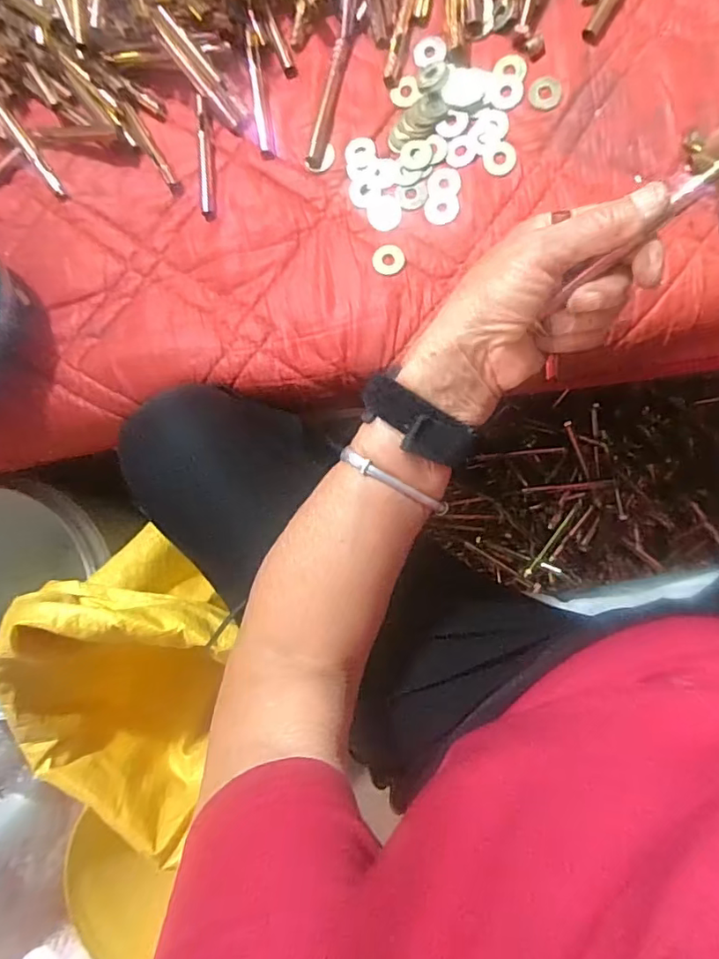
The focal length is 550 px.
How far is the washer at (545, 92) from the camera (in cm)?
37.1
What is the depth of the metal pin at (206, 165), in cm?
40.6
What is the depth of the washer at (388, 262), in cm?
38.4
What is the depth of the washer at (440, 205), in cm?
37.8
